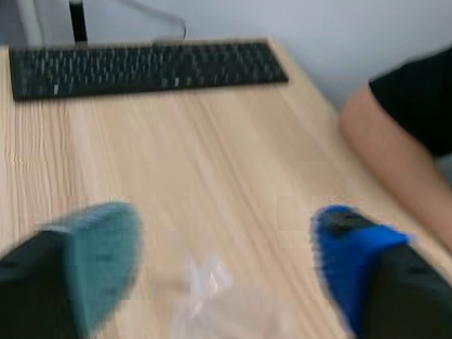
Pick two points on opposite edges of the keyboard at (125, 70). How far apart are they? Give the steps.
Actual size ≈ 41.0 cm
Endpoints: (10, 75), (279, 65)
Apparent size = √((279 − 10)² + (75 − 65)²) = 269 px
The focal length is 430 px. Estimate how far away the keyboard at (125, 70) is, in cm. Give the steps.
Depth = focal length × actual size ÷ apparent size = 430 × 41.0 ÷ 269 = 65.5 cm
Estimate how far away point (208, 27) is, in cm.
82.1
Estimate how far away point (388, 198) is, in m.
0.574
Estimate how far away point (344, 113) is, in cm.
62.7
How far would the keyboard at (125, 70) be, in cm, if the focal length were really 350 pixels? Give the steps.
Depth = focal length × actual size ÷ apparent size = 350 × 41.0 ÷ 269 = 53.3 cm
